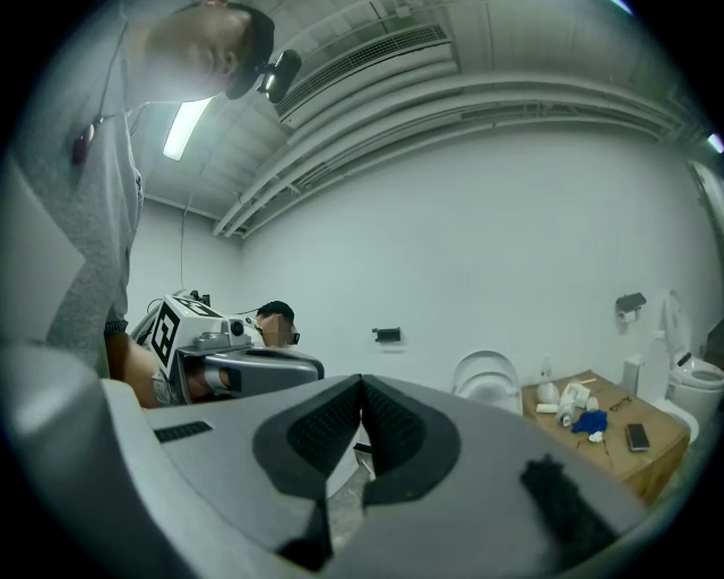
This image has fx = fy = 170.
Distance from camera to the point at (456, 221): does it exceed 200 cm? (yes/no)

no

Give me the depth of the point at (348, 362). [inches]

50.5 in.

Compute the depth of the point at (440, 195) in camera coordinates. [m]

About 1.074 m from the camera.

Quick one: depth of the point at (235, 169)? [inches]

Roughly 54.0 in.

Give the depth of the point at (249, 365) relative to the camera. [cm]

The depth is 12.2 cm.

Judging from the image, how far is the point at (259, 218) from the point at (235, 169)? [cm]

About 82.6 cm, straight-line.

